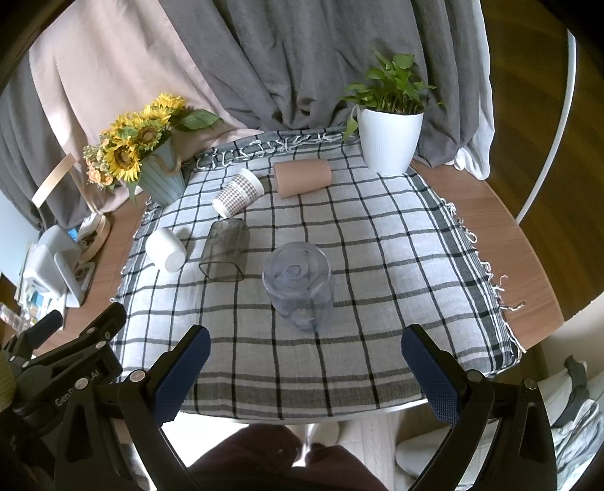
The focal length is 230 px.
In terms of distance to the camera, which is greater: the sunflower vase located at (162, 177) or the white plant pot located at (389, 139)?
The sunflower vase
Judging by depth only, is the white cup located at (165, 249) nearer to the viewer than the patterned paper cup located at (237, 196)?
Yes
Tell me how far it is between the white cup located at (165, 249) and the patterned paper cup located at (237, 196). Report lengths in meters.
Approximately 0.166 meters
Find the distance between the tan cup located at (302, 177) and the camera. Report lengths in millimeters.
Approximately 420 millimeters
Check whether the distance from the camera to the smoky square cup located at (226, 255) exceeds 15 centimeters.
Yes
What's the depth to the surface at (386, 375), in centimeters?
Approximately 25.2 centimeters
